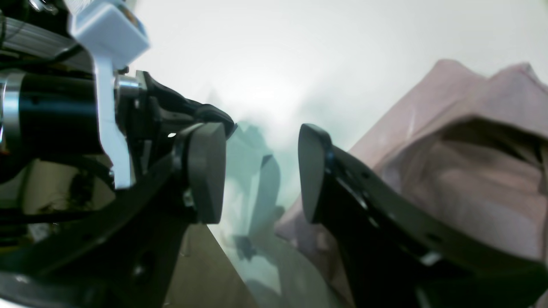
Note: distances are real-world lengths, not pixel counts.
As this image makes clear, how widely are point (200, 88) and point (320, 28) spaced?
17.0 cm

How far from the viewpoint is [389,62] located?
7.32 inches

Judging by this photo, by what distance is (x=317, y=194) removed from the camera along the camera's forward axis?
88mm

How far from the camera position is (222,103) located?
11.22 inches

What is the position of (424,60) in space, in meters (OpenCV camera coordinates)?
(0.111, -0.069, 0.172)

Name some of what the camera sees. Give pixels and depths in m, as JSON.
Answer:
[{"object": "bunched T-shirt", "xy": [466, 171], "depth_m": 0.153}]

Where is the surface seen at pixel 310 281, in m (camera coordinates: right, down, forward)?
(0.031, 0.111, 0.205)

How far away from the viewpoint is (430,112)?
0.167m

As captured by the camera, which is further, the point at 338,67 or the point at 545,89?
the point at 338,67

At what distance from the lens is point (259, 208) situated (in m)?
0.243

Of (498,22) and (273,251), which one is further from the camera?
(273,251)

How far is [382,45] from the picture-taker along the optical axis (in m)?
0.189

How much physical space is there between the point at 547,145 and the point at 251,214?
22.7 centimetres

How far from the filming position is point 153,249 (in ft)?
0.228

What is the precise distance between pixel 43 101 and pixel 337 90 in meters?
0.224

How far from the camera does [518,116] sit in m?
0.139

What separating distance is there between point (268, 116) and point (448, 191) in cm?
16.6
